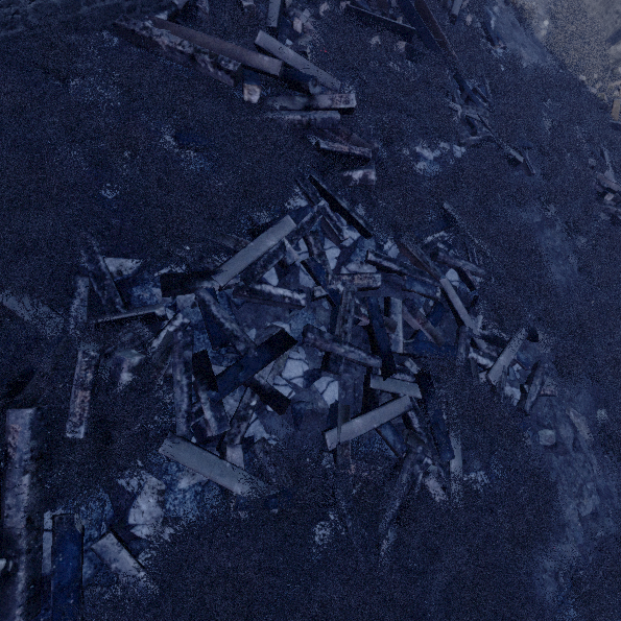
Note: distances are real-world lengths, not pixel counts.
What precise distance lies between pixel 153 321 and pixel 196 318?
45cm

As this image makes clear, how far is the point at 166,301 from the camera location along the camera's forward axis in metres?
3.77

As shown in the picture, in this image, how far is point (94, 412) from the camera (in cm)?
313

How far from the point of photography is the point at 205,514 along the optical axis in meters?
3.28

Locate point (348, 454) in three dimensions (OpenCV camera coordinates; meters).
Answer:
(0.45, 1.70, 4.00)

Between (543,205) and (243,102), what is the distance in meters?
7.06

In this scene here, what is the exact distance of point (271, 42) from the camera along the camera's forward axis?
4970 mm

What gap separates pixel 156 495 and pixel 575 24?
18.5m

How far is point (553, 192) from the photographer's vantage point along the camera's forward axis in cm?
781

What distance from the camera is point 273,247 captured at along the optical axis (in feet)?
14.4

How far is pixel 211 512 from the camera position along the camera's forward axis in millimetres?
3190

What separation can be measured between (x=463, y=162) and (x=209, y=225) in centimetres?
531

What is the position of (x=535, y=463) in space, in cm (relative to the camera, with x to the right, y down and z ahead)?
(343, 232, 510)

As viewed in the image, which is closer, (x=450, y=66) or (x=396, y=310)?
(x=396, y=310)

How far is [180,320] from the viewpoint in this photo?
12.1 feet

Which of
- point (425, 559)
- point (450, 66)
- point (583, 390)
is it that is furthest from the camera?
point (450, 66)

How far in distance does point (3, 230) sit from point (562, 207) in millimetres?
10304

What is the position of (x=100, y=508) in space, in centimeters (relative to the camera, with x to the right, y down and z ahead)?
(-174, 164, 284)

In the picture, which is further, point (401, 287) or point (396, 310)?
point (401, 287)

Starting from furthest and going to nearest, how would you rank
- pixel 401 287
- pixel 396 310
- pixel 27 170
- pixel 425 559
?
pixel 401 287 > pixel 396 310 > pixel 425 559 > pixel 27 170

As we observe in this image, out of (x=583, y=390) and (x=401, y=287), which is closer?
(x=401, y=287)

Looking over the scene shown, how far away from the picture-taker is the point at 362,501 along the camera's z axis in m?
3.82

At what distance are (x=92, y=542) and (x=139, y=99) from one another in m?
4.73
